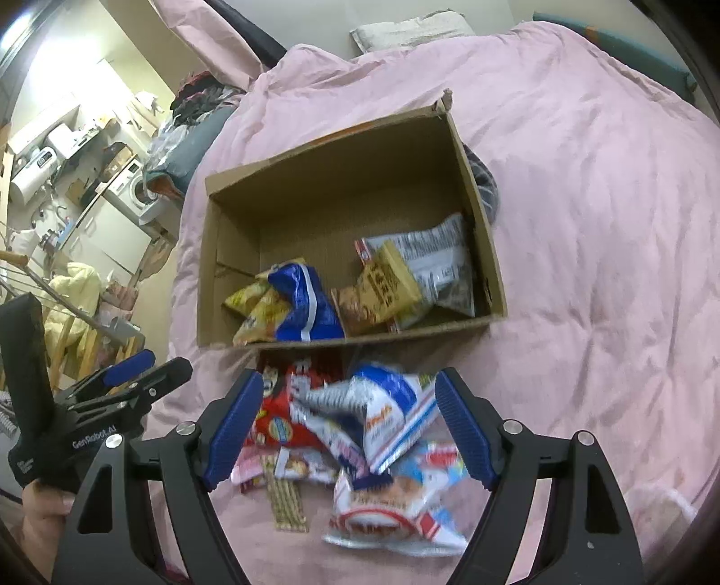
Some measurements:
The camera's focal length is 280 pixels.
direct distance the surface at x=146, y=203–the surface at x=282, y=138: 0.638 m.
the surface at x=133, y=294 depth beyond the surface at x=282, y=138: 1.214 m.
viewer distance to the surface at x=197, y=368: 0.343 m.
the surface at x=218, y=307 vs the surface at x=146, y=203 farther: The surface at x=146, y=203.
